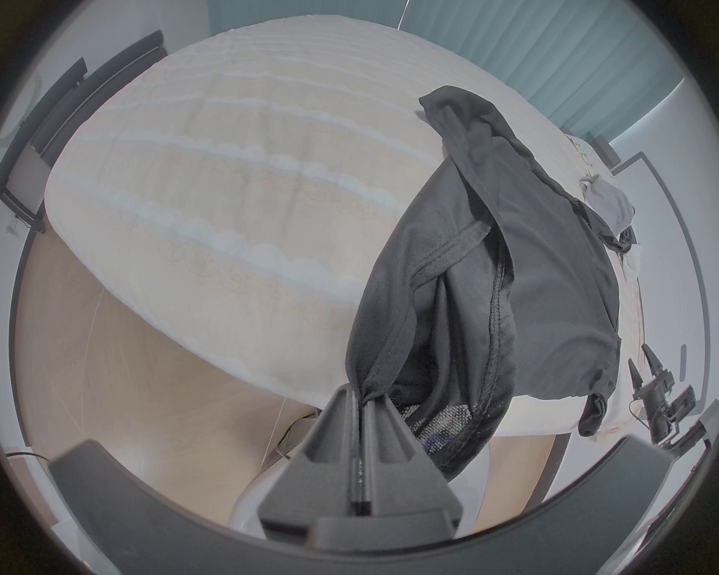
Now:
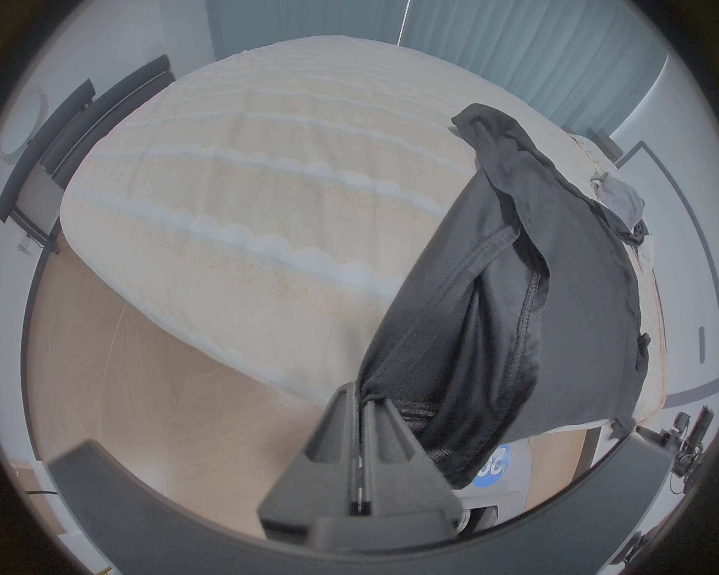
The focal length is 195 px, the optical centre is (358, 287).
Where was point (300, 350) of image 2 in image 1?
[209, 325]
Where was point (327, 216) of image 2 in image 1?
[249, 201]
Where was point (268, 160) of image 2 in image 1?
[212, 146]
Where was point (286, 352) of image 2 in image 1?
[198, 325]
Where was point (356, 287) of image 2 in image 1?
[261, 270]
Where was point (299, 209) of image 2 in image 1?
[226, 194]
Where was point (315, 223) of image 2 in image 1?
[237, 208]
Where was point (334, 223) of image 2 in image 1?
[253, 207]
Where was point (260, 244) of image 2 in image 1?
[188, 228]
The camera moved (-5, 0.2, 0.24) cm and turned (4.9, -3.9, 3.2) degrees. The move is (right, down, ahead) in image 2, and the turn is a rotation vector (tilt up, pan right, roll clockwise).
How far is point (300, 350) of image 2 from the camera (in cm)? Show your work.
In image 1: (209, 325)
Lens distortion: too large to triangulate
Depth ≈ 9.9 cm
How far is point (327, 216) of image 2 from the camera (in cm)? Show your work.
In image 1: (249, 201)
Lens distortion: too large to triangulate
Depth ≈ 12.5 cm
